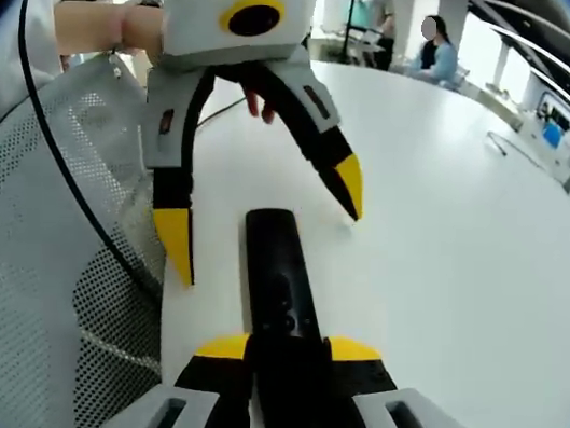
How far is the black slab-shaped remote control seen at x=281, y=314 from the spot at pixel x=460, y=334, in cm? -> 13.9cm.
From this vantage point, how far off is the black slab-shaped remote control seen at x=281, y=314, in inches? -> 4.5in.
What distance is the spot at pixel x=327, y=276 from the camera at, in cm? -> 15.0cm.
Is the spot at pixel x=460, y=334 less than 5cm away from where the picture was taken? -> No.
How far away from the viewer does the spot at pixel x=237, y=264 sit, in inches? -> 6.0in.
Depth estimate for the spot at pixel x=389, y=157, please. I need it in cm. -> 24.8cm.
